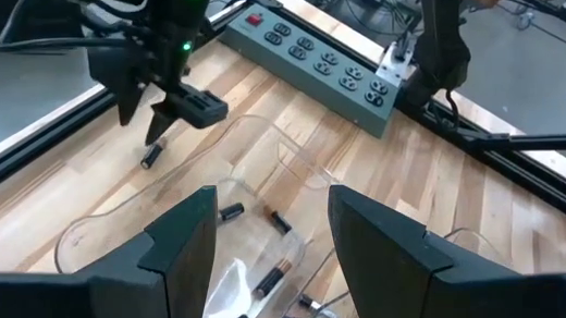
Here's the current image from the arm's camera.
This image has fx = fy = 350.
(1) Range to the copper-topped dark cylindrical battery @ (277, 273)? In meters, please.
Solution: The copper-topped dark cylindrical battery @ (277, 273) sits about 0.406 m away.
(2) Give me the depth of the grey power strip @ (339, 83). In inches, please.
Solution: Around 23.6 in.
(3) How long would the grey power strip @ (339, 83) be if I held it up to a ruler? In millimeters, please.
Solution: Probably 315 mm.
